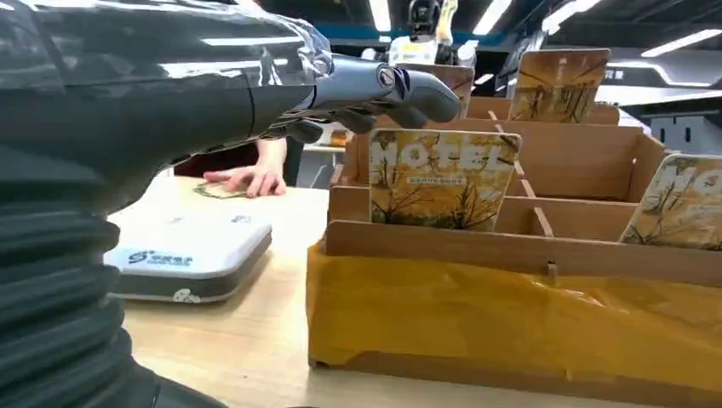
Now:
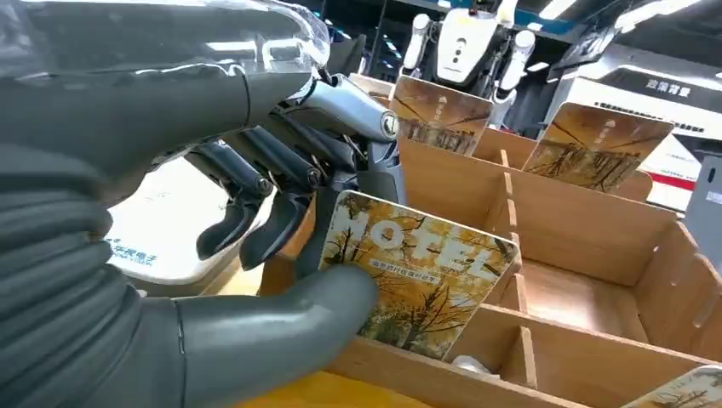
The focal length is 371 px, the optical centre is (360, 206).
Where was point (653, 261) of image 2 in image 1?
[635, 171]
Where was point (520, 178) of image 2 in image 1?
[509, 126]
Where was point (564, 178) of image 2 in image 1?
[543, 118]
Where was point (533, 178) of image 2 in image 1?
[518, 124]
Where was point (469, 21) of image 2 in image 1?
[412, 46]
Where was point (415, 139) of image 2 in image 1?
hidden
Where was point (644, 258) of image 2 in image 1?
[627, 172]
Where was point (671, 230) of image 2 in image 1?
[641, 142]
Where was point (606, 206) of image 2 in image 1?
[582, 133]
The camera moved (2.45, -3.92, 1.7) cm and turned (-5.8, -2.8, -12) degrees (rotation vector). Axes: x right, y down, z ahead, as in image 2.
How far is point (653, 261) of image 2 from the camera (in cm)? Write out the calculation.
Same point in image 1: (635, 171)
Lens distortion: small
With the camera's turn undone = (635, 171) rotated by (5.8, 2.8, 12) degrees = (672, 194)
Parallax in y = 194 - 261 = -67 px
Pixels from centre = 194 - 206 = -12 px
Depth = (focal length * move down - pixels from centre * move ahead) / parallax = (371 * (-3.92) - (-12) * 1.7) / (-67) = (-1454.32 - (-20.4)) / (-67) = -1433.92 / (-67) = 21.4 cm
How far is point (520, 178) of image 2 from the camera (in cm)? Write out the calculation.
Same point in image 1: (509, 126)
Lens distortion: small
With the camera's turn undone = (509, 126) rotated by (5.8, 2.8, 12) degrees = (552, 120)
Parallax in y = 120 - 178 = -58 px
Pixels from centre = 120 - 206 = -86 px
Depth = (focal length * move down - pixels from centre * move ahead) / parallax = (371 * (-3.92) - (-86) * 1.7) / (-58) = (-1454.32 - (-146.2)) / (-58) = -1308.12 / (-58) = 22.6 cm
